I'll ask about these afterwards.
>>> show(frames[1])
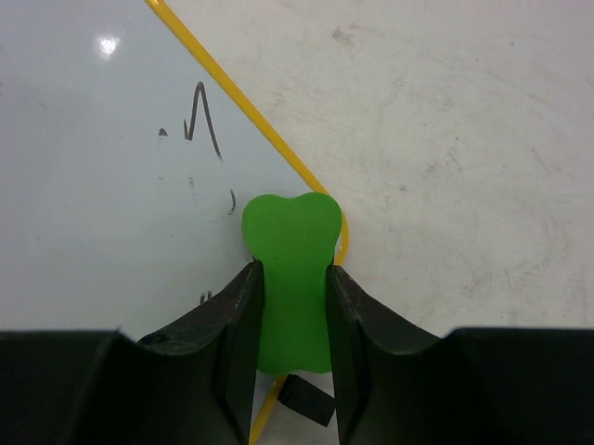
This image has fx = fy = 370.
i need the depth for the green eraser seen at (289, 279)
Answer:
5.6 inches.
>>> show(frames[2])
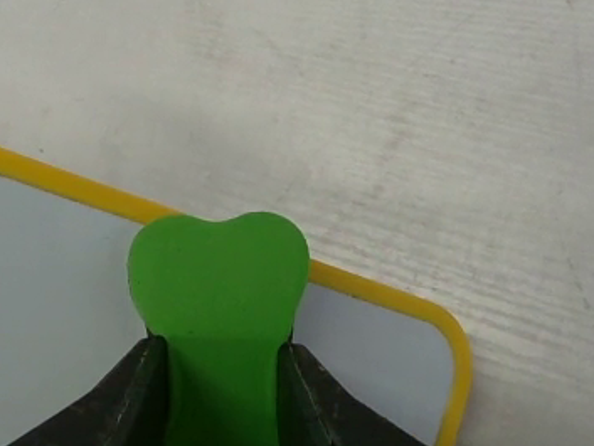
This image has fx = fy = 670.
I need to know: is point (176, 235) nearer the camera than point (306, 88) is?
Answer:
yes
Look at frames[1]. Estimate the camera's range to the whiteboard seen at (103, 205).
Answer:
Somewhere near 8.4 inches.
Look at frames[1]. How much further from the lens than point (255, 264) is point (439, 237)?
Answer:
Point (439, 237) sits 3.5 inches further back.
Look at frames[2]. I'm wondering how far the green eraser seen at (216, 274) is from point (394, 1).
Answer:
They're about 6.0 inches apart.
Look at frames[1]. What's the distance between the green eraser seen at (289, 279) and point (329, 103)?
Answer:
About 6.1 inches apart.
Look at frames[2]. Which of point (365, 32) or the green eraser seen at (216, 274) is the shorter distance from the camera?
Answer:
Going with the green eraser seen at (216, 274).
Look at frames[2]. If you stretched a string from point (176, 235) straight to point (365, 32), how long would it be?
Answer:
About 5.5 inches apart.
